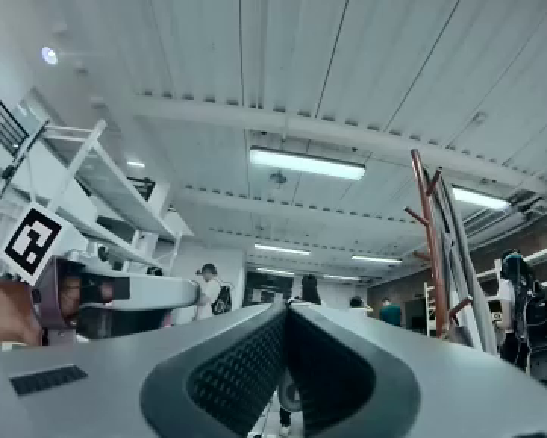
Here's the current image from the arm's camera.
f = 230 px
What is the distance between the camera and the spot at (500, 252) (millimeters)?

Depth: 3080 mm.

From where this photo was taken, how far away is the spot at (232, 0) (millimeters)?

The spot at (232, 0) sits about 1147 mm away.

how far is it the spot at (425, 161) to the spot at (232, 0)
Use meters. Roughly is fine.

About 2.32 m apart.

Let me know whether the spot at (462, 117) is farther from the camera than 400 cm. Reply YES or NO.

NO.

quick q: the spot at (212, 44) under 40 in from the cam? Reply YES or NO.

NO.

